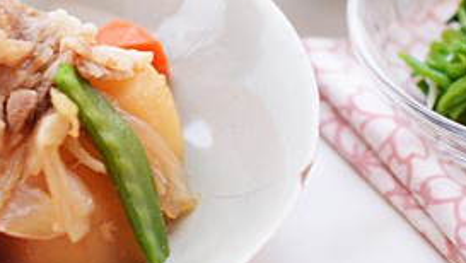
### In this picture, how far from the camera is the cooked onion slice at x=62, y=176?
29.7 cm

